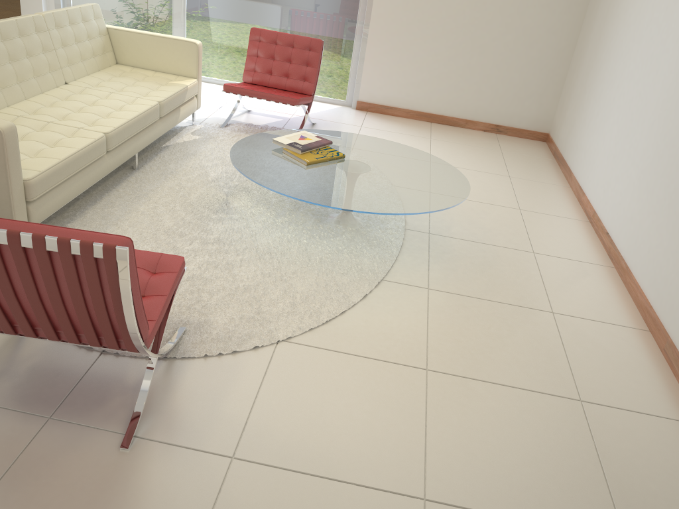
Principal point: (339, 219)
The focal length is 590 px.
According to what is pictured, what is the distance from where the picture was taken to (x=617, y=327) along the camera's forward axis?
3.22 m

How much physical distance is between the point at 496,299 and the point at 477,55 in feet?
11.3

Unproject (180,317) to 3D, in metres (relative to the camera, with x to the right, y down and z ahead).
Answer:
(-0.75, 0.46, 2.78)

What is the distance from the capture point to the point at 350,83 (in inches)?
249

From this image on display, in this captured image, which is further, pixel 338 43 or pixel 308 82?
pixel 338 43

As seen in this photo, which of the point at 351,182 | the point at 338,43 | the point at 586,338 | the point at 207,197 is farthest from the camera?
the point at 338,43

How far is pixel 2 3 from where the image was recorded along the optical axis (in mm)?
9073

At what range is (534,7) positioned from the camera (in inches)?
225

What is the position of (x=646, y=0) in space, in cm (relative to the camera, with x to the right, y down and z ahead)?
(220, -157, 420)

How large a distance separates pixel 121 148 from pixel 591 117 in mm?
3720

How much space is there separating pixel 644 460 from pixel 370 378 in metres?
1.15

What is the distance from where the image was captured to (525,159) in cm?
563

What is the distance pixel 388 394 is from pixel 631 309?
1.76m

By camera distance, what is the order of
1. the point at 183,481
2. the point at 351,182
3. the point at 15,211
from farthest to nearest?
the point at 351,182, the point at 15,211, the point at 183,481

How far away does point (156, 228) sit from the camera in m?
3.50

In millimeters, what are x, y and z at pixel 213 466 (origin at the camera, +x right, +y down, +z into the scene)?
(-444, 871, 2074)

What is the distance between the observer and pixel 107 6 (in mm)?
6375

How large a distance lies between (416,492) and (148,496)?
0.92m

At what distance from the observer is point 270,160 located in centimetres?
364

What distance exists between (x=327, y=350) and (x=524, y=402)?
35.4 inches

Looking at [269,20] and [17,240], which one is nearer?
[17,240]

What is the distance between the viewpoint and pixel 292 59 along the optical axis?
5396 millimetres

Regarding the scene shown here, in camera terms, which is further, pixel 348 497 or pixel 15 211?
pixel 15 211
